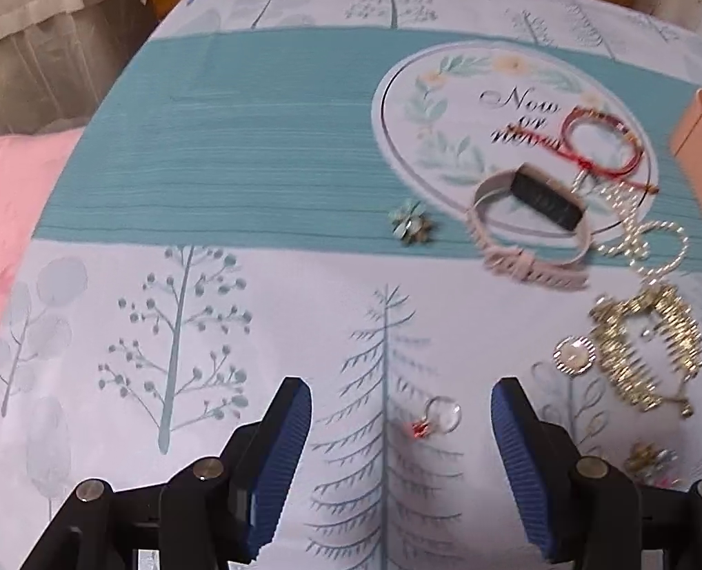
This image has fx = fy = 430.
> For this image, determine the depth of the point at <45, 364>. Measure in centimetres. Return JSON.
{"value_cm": 19.2}
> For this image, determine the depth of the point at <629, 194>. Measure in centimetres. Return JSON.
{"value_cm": 22.3}
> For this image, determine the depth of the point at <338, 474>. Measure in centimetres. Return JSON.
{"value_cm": 16.5}
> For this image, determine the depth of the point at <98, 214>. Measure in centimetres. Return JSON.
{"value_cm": 23.7}
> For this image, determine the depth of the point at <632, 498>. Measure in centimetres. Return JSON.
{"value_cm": 5.9}
